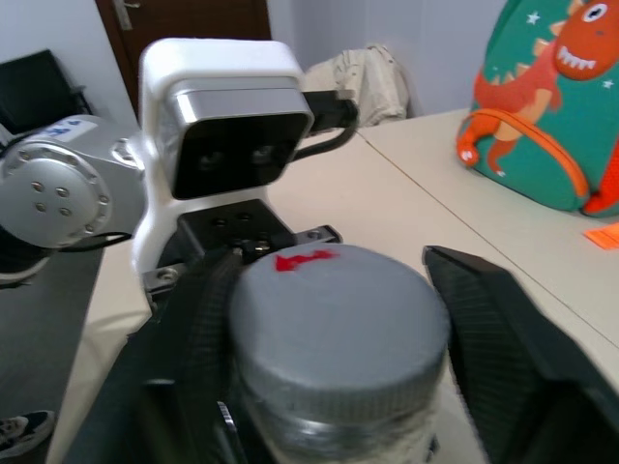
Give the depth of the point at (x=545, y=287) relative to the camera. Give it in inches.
13.0 in
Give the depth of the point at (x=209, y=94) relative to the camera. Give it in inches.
4.1 in
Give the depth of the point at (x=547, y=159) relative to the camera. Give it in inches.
16.1 in
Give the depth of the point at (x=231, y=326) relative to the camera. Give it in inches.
3.1 in
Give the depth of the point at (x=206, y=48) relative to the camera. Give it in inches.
4.2 in
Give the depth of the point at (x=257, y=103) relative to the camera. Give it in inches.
4.3 in
